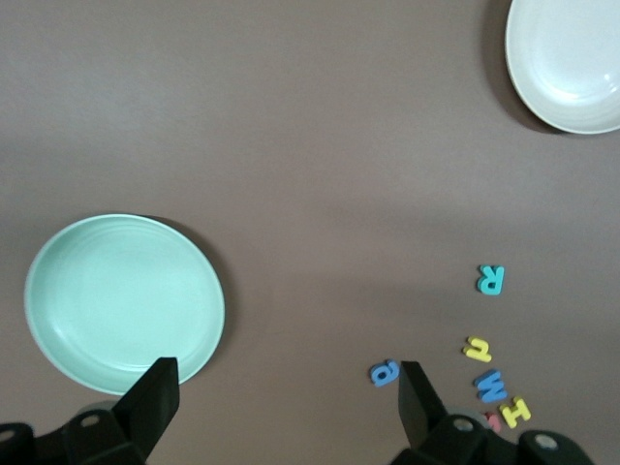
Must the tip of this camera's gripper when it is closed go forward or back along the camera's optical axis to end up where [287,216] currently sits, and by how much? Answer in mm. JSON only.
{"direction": "forward", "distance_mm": 241}

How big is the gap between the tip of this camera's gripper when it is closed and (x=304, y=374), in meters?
0.297

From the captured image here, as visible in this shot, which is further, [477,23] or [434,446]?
[477,23]

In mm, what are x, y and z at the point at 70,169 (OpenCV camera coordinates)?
(-247, -69, 379)

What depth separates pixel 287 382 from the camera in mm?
444

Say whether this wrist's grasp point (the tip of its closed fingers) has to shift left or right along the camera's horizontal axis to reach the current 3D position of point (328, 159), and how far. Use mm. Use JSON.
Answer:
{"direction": "right", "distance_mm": 27}

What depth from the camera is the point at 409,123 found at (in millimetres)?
395

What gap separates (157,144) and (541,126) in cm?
40.9

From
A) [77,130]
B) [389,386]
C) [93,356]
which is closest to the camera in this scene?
[77,130]

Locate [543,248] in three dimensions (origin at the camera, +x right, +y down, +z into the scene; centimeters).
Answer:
(27.0, 1.4, 43.5)

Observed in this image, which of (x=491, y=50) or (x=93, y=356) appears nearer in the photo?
(x=491, y=50)

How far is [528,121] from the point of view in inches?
15.91

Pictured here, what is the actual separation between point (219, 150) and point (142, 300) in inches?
7.20

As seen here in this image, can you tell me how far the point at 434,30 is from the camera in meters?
0.379

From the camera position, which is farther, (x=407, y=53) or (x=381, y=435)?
(x=381, y=435)

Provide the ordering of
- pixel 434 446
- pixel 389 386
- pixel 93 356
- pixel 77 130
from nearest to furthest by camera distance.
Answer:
pixel 434 446
pixel 77 130
pixel 93 356
pixel 389 386

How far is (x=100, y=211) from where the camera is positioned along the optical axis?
390 mm

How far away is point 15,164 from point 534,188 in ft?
1.805

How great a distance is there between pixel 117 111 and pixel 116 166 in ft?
0.176

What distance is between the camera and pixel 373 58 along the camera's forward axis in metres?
0.380

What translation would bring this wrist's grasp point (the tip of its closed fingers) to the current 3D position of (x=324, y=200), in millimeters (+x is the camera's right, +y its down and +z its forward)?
(22, -102, 240)

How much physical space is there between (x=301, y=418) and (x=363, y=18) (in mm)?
451

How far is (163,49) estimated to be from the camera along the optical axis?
0.364 metres

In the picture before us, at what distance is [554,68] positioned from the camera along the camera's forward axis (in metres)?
0.388

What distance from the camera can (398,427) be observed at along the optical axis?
46.9cm

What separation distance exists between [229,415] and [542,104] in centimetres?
49.4

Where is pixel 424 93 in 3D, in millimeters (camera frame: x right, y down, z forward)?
(117, -150, 390)
